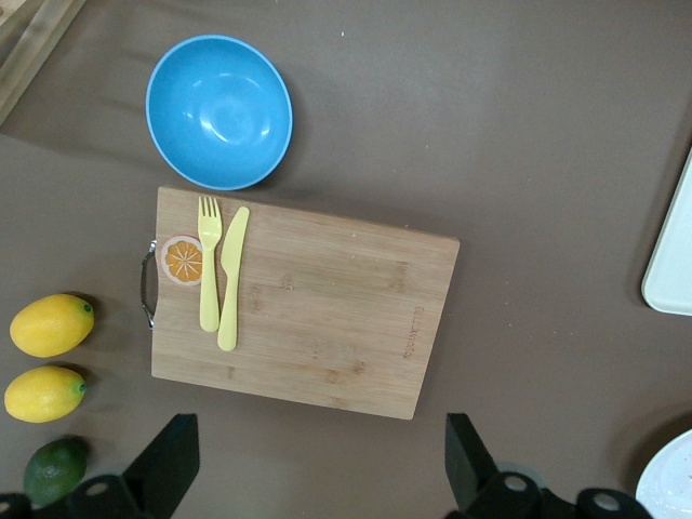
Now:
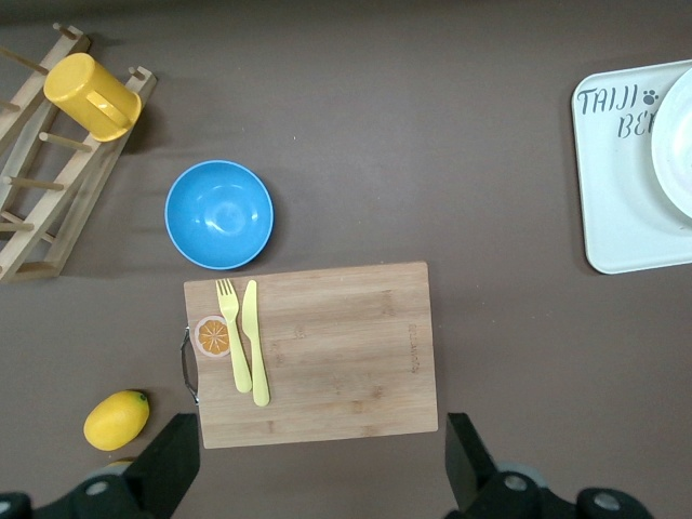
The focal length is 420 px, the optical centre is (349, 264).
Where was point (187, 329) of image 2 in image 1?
[154, 243]
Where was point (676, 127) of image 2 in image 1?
out of view
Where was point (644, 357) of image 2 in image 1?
[652, 402]
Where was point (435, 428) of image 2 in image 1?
[409, 417]
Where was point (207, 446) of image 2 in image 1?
[155, 374]
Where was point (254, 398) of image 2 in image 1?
[218, 339]
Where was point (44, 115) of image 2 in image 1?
out of view
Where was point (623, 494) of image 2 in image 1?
on the gripper
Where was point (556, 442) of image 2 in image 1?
[526, 457]
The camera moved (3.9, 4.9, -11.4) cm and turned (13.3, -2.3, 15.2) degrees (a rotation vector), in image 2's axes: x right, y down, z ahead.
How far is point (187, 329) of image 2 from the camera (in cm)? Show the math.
In image 1: (154, 243)
Lens distortion: small
Without the rotation = (154, 243) rotated by (-13.3, 2.3, -15.2) degrees = (183, 391)
Disparity in y = 391 - 329 = 62 px
Pixels from centre = 391 - 264 = 127 px
Depth = (focal length × move down - pixels from centre × move ahead) / disparity = (420 × 4.9 - 127 × (-11.4)) / 62 = (2058 - (-1447.8)) / 62 = 3505.8 / 62 = 56.5 cm
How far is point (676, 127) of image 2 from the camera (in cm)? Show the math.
In image 1: out of view, so can't triangulate
Estimated depth ≈ 55.7 cm
